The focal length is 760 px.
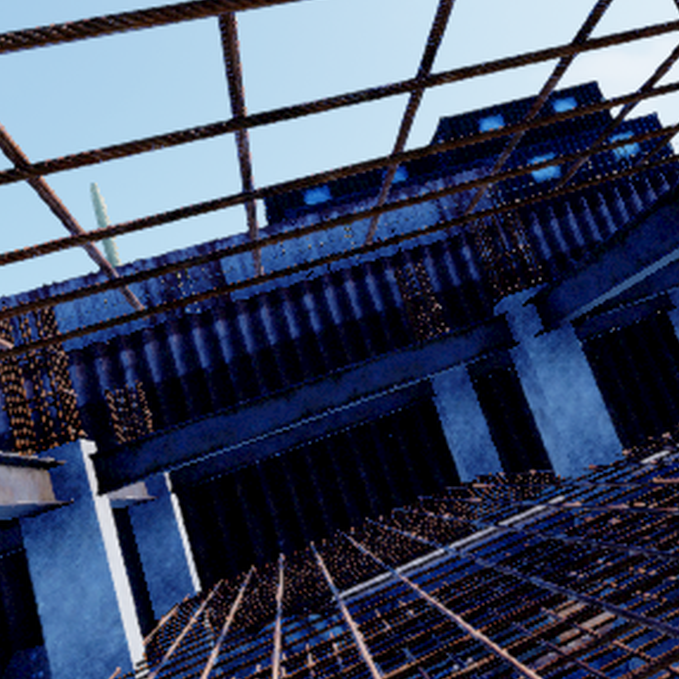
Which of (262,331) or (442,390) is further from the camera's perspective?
(262,331)

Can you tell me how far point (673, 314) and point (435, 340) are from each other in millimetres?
7819

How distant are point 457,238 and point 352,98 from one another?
1713cm

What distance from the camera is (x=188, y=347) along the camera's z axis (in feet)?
58.5

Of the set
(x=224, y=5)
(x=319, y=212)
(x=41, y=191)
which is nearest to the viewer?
(x=224, y=5)

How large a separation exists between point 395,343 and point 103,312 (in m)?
7.41

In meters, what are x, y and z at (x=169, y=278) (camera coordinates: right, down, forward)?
(-4.15, -1.73, 20.45)

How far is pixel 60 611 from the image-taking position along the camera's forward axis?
24.7ft

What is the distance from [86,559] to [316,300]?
36.4 feet

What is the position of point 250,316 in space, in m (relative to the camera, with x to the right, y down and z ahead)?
(-1.88, -0.66, 18.01)

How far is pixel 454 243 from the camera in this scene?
18545 millimetres

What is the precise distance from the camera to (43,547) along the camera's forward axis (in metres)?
7.61

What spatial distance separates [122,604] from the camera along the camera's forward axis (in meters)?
7.69

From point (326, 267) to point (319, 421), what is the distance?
8.25 meters

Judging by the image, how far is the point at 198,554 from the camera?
17.0m

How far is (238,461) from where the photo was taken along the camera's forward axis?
13.0 meters

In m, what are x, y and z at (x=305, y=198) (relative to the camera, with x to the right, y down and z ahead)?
(-1.05, -5.00, 26.25)

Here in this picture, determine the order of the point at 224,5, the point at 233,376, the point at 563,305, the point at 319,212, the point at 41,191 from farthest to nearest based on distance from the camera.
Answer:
the point at 319,212
the point at 233,376
the point at 563,305
the point at 41,191
the point at 224,5

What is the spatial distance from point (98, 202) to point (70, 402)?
26158mm

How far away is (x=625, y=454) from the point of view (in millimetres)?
7711

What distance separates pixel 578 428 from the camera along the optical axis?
8.02 meters

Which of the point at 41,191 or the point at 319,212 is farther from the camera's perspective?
the point at 319,212
